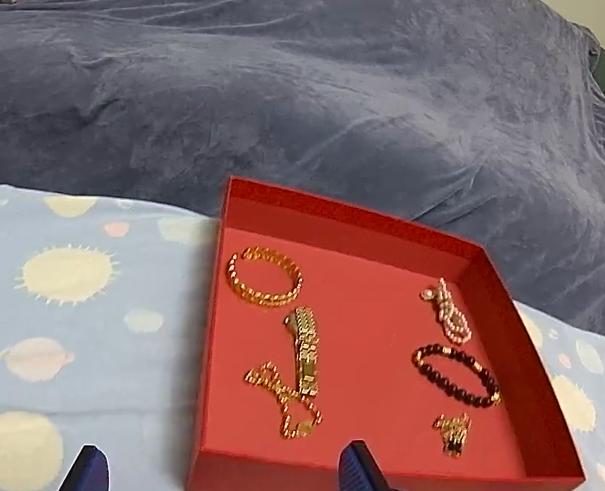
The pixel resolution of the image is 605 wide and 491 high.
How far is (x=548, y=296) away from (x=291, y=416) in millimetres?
902

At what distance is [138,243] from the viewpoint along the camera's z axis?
33.7 centimetres

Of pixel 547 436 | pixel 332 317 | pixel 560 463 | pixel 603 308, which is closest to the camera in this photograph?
pixel 560 463

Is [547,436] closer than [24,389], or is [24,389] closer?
[24,389]

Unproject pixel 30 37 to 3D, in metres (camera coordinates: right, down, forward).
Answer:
(-0.469, -0.415, 0.695)

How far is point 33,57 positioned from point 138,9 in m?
0.38

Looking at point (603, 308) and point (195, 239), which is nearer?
point (195, 239)

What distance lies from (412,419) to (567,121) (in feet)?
4.25

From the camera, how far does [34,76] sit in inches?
26.42

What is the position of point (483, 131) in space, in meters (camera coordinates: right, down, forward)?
(0.428, -0.282, 1.022)

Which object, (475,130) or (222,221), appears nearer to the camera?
(222,221)

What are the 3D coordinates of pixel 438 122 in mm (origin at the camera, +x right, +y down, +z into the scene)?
(290, -266, 938)

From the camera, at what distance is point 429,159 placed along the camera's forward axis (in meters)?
0.84

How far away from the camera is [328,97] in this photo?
82.1 centimetres

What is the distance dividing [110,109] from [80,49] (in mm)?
143

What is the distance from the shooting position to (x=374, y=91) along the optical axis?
93.2 cm

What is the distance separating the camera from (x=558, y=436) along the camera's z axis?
0.26 metres

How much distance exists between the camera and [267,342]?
11.82 inches

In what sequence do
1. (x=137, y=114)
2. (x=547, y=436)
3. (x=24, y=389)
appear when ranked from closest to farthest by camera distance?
(x=24, y=389) → (x=547, y=436) → (x=137, y=114)

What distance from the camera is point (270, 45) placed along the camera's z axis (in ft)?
3.23

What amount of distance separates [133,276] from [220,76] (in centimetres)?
55.4

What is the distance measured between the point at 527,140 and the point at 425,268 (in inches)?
34.41

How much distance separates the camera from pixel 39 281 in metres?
0.27
